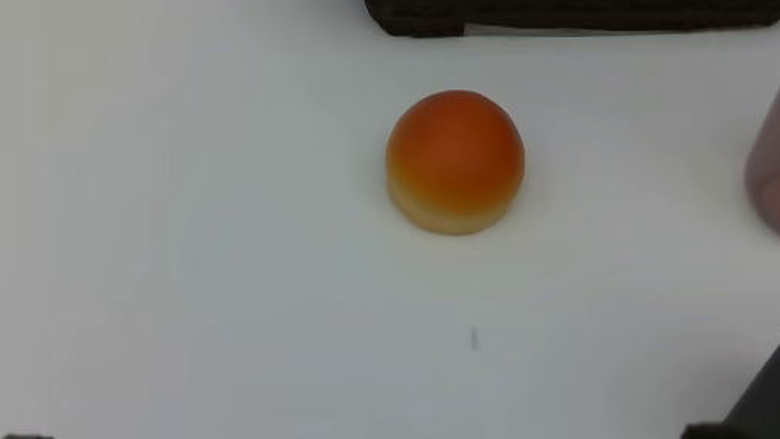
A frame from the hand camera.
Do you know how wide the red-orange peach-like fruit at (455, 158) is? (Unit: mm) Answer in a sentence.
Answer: The physical width of the red-orange peach-like fruit at (455, 158) comes out to 64mm.
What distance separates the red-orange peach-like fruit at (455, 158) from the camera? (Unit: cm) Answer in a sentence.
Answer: From the viewpoint of this photo, the red-orange peach-like fruit at (455, 158) is 42.3cm away.
